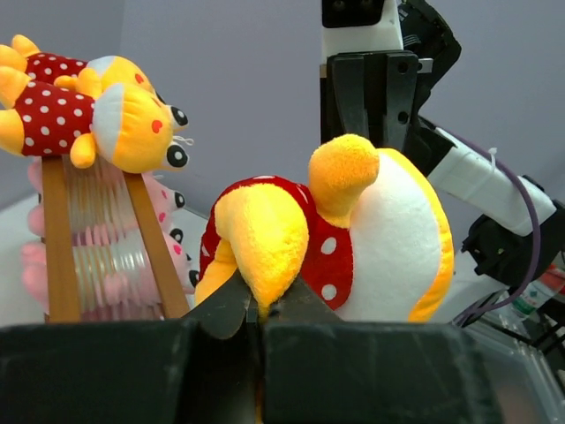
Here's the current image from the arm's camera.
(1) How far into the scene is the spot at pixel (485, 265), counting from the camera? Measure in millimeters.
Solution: It's roughly 475 millimeters from the lens.
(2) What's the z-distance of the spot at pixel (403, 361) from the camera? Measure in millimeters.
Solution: Close to 31 millimeters.
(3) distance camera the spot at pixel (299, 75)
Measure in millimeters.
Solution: Roughly 714 millimeters from the viewpoint.
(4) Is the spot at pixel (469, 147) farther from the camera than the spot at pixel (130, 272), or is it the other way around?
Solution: The spot at pixel (469, 147) is deeper.
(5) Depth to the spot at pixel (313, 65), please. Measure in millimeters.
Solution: It's about 700 millimeters away.
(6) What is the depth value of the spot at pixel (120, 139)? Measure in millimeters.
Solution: That's 378 millimeters.
